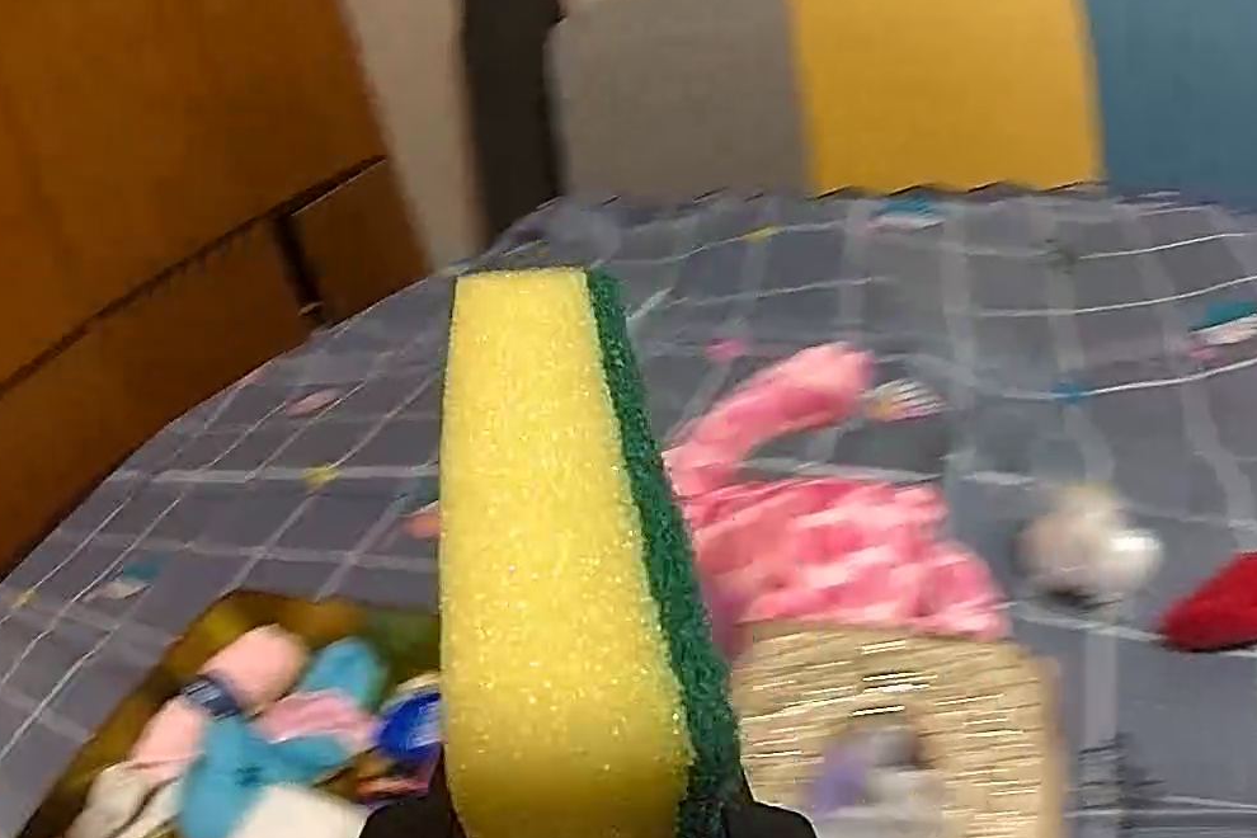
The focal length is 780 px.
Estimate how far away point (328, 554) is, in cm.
56.8
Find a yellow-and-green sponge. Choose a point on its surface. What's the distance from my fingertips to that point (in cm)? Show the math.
Where the fingertips would meet: at (590, 750), depth ≈ 12.9 cm
Yellow-and-green sponge: at (566, 588), depth ≈ 8.7 cm
Forward = object depth − fingertip depth = 8.7 − 12.9 = -4.2 cm
Right of the fingertips ≈ -0.3 cm
Down from the fingertips ≈ -3.0 cm
Straight-line distance = √(forward² + right² + down²) = √((-4.2)² + (-0.3)² + (-3.0)²) = 5.2 cm
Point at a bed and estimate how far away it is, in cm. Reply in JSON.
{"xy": [1227, 410], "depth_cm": 44.6}
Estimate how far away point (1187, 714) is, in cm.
28.3
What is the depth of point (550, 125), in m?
1.119
